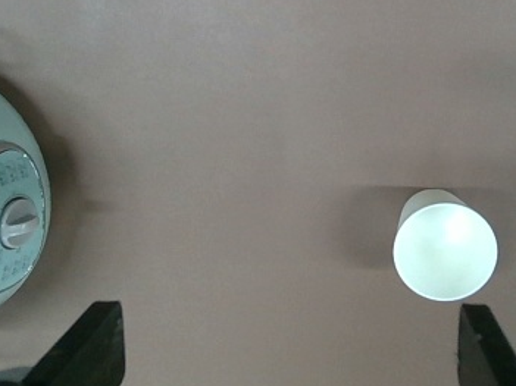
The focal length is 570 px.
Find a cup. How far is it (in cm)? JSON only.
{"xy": [444, 245], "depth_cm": 42.3}
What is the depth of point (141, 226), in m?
0.53
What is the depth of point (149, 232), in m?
0.53
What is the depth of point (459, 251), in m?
0.42
